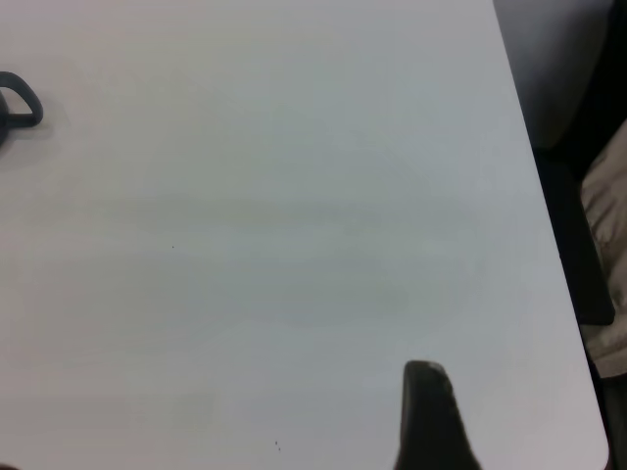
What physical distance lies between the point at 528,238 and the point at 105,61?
458mm

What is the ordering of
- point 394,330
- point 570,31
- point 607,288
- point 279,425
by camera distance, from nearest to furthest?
point 279,425
point 394,330
point 607,288
point 570,31

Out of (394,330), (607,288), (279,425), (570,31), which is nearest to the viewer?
(279,425)

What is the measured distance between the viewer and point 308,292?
509 millimetres

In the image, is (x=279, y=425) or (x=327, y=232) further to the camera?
(x=327, y=232)

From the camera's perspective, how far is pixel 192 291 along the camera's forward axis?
503 millimetres

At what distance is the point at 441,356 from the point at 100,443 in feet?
0.886

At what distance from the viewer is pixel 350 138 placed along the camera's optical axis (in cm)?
59.6

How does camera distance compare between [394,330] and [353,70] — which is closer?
[394,330]

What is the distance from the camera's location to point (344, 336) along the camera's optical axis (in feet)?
1.614

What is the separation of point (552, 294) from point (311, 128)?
10.79 inches

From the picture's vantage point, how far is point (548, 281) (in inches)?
20.86

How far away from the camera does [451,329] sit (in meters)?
0.501

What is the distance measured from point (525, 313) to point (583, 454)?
11.7 cm

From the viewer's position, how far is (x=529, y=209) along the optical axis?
1.861 feet

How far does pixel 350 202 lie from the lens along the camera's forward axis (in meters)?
0.558

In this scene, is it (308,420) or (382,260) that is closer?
(308,420)

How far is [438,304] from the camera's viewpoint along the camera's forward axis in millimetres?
512

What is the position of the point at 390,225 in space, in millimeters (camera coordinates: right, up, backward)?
(76, 13, -548)

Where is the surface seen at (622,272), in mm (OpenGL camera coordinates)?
(491, -51, -940)

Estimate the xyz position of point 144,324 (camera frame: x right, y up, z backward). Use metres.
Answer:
(-0.133, -0.069, -0.486)

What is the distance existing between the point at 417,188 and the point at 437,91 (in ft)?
0.426

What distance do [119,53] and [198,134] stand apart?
0.138 m
